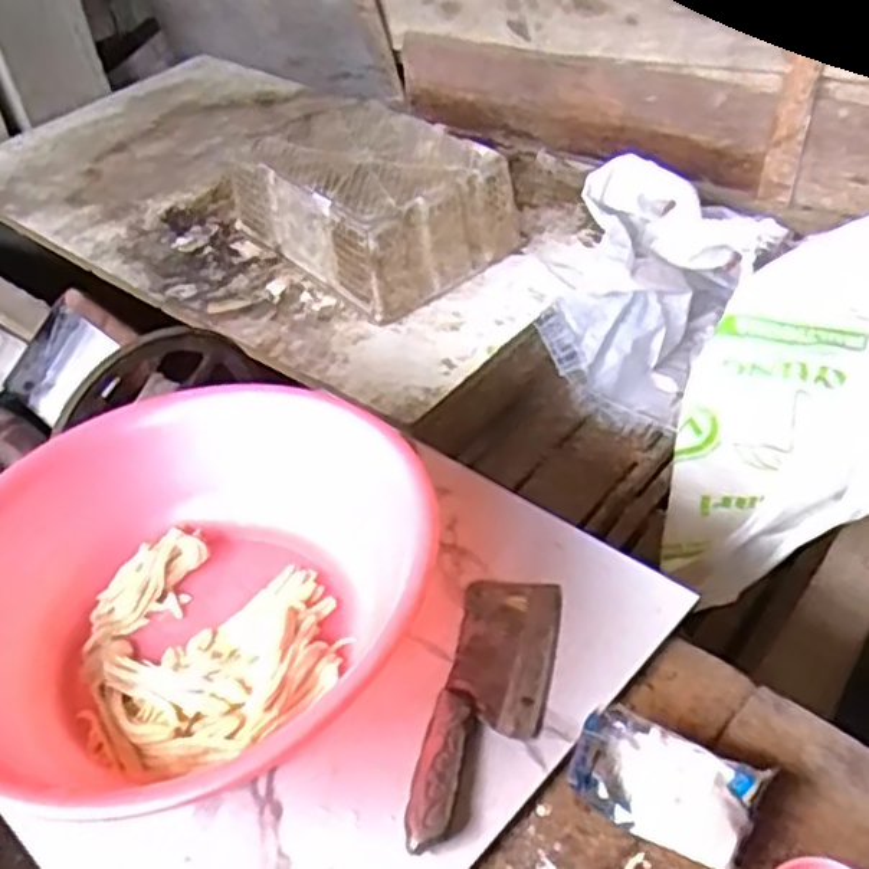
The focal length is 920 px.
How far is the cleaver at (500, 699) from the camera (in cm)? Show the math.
Edge pixels: (497, 580), (420, 853)
Actual size ≈ 22.2 cm
Apparent size = √((497 - 420)² + (853 - 580)²) = 284 px
Depth = focal length × actual size / apparent size = 920 × 22.2 / 284 = 71.9 cm
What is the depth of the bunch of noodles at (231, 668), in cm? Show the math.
Edge pixels: (84, 642), (351, 642)
Actual size ≈ 22.8 cm
Apparent size = 351 - 84 = 267 px
Depth = focal length × actual size / apparent size = 920 × 22.8 / 267 = 78.6 cm
